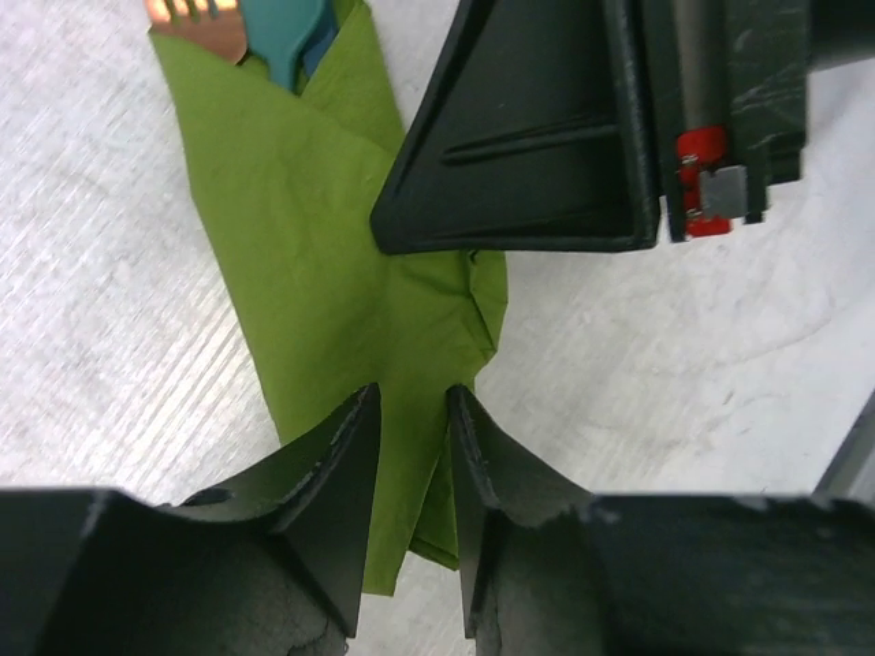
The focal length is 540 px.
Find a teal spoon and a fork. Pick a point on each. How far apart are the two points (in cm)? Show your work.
Teal spoon: pixel (280, 26), depth: about 16.5 cm
Fork: pixel (211, 23), depth: about 16.5 cm
Gap across the image: about 2.2 cm
Depth gap = 16.5 - 16.5 = 0.0 cm
Distance = sqrt(gap across the image^2 + depth gap^2) = sqrt(2.2^2 + 0.0^2) = 2.2 cm
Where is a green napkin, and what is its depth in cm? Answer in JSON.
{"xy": [287, 170], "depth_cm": 15.5}
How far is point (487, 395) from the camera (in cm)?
18.9
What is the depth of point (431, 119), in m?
0.129
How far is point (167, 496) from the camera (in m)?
0.168
